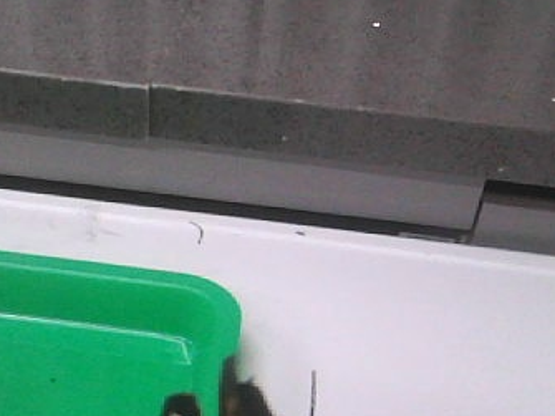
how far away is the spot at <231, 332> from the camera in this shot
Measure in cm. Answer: 41.9 centimetres
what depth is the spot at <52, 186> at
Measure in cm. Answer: 57.6 centimetres
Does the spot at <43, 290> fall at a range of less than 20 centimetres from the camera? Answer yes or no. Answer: no
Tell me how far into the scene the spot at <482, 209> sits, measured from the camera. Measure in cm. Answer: 56.4 centimetres
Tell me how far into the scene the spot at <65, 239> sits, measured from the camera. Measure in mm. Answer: 523 millimetres
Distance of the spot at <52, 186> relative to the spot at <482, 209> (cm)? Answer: 29.9 centimetres
